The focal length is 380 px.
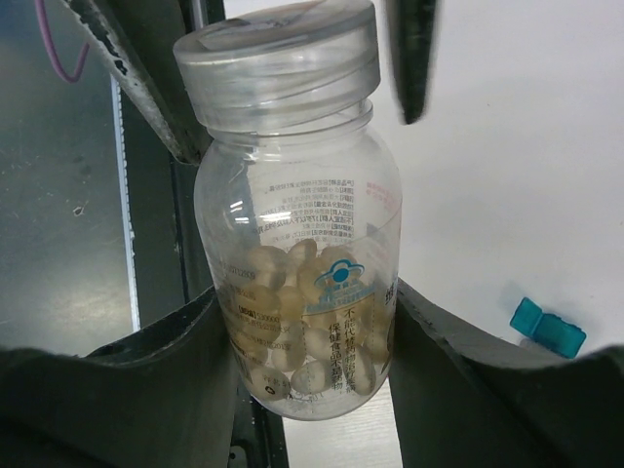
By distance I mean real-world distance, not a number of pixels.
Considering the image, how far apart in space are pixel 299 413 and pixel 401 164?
33.1cm

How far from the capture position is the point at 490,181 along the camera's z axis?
0.382 m

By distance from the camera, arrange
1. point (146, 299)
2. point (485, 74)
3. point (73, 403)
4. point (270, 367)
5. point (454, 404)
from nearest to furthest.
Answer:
point (73, 403) < point (454, 404) < point (270, 367) < point (485, 74) < point (146, 299)

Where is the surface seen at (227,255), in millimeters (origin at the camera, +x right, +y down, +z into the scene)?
(-21, 5, 91)

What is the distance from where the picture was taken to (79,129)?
1.567 ft

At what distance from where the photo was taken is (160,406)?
66mm

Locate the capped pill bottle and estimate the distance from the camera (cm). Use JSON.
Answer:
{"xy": [292, 292], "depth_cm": 8.7}

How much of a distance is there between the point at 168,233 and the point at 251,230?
0.384m

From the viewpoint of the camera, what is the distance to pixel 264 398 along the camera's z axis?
0.111 m

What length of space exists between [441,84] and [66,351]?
1.707 feet

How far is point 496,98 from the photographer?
0.391m

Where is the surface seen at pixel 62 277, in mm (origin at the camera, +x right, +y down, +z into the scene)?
(-306, 49, 455)

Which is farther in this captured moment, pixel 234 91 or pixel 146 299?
pixel 146 299

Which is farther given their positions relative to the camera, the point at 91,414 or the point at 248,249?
the point at 248,249

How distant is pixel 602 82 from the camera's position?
374 millimetres

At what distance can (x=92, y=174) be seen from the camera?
1.528ft

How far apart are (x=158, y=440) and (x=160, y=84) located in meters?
0.070

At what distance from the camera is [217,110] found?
0.241 feet
